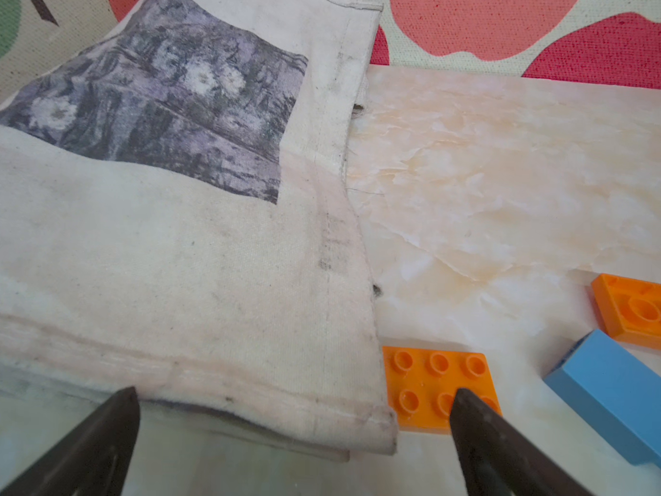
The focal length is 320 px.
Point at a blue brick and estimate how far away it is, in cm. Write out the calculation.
Position in the image: (636, 410)
Endpoints: (600, 434), (655, 373)
Apparent span = √((655 − 600)² + (434 − 373)²) = 82 px
Physical span ≈ 3.5 cm
Distance = focal length × physical span / apparent span = 320 × 3.5 / 82 = 13.7 cm
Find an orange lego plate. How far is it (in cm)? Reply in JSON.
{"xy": [425, 374], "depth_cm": 14.8}
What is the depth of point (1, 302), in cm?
11.0
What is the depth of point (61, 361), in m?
0.104
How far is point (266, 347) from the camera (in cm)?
12.6
